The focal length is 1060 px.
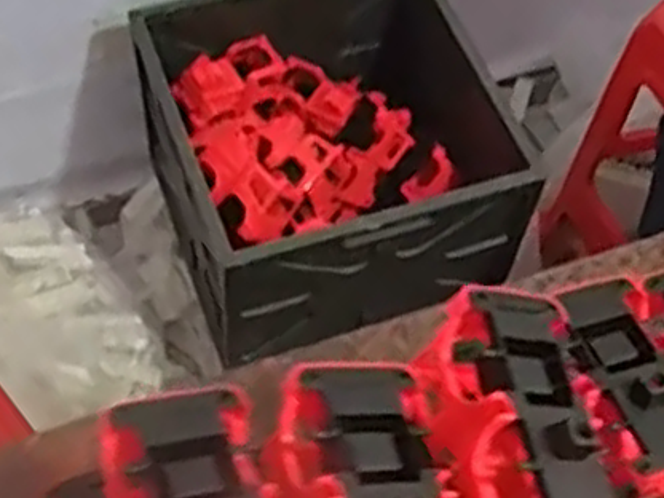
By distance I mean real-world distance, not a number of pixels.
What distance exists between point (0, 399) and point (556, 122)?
1.242 meters

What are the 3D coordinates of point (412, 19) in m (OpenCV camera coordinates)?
(0.116, -0.328, 1.521)

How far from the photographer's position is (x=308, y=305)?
1393 mm

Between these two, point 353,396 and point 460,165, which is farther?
point 460,165

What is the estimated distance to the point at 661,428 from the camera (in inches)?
26.60

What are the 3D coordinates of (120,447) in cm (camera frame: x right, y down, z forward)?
(-11.4, 10.7, 56.7)

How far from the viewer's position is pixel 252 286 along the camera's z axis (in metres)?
1.313

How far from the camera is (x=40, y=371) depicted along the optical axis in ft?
4.712

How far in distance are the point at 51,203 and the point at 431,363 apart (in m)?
1.212

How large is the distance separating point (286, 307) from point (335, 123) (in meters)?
0.314

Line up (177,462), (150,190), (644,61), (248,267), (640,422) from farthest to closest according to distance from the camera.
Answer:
(150,190) → (644,61) → (248,267) → (640,422) → (177,462)

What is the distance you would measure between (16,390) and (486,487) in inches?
39.57

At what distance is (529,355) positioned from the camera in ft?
2.029

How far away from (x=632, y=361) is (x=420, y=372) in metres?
0.174

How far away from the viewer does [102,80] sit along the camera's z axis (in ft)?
5.177

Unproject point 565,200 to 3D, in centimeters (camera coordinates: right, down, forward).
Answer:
(36.4, -7.6, 164.3)

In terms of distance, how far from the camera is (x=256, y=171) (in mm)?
1385

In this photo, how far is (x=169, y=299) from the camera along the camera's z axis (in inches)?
62.83

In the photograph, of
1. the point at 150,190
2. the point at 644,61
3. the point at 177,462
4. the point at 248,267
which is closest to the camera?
the point at 177,462

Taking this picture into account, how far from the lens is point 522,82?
76.76 inches

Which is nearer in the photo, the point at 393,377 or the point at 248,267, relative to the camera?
the point at 393,377

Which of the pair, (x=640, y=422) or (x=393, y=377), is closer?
(x=393, y=377)

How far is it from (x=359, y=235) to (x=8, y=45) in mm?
573
